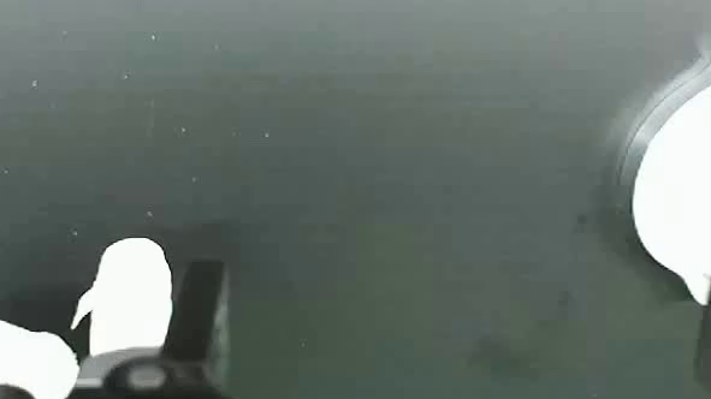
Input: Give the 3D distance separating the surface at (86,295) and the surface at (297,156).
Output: 15.5 cm
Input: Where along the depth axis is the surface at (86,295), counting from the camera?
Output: 53.0 cm
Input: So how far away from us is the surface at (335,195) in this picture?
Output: 55.2 cm
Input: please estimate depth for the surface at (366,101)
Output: 53.1 cm
